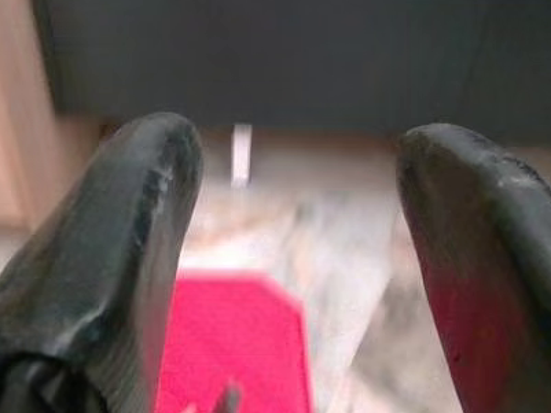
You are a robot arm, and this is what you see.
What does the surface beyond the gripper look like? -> Pale and mottled, with grey and tan patches.
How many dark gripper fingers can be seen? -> Two.
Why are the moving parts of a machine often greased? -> Grease cuts down friction, so the parts move smoothly and wear out more slowly.
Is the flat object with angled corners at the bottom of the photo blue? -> No, it's pinkish red.
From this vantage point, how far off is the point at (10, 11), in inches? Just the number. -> 33.0
